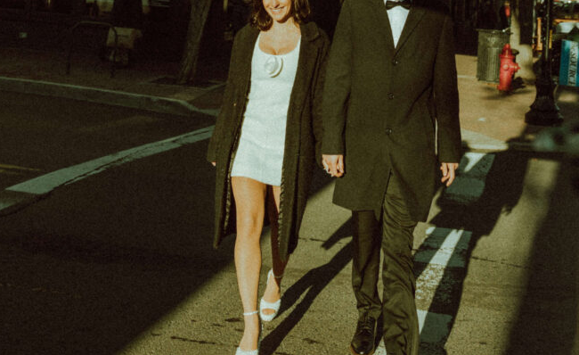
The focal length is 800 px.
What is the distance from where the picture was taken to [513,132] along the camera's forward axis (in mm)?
12020

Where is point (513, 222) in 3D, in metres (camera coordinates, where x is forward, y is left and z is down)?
(7.14, -2.00, 0.40)

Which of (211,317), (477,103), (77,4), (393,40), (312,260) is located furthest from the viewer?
(77,4)

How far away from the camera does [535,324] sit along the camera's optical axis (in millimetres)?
4661

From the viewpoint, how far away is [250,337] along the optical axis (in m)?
3.91

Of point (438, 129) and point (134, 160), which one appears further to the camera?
point (134, 160)

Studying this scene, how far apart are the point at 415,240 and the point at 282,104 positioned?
2731 mm

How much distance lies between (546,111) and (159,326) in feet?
32.8

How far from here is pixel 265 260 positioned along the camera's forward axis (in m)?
5.87

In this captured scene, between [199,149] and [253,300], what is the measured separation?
5.70 metres

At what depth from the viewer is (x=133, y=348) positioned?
13.4 ft

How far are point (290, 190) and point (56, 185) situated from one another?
389 centimetres

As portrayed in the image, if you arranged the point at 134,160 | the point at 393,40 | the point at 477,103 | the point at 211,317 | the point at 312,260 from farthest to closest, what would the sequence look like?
1. the point at 477,103
2. the point at 134,160
3. the point at 312,260
4. the point at 211,317
5. the point at 393,40

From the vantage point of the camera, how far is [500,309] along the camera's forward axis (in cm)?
493

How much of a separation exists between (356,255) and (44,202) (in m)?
3.63

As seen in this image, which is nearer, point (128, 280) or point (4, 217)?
point (128, 280)

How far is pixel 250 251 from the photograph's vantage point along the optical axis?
13.5ft

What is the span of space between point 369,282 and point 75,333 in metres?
1.55

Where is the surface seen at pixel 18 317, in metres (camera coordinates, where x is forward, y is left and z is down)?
(4.39, 1.46, 0.76)

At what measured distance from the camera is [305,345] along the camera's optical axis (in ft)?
14.0

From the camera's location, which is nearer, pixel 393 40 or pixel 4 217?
pixel 393 40

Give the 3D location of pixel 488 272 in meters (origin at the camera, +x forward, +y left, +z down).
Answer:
(5.69, -1.41, 0.67)

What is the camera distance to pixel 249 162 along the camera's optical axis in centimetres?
410
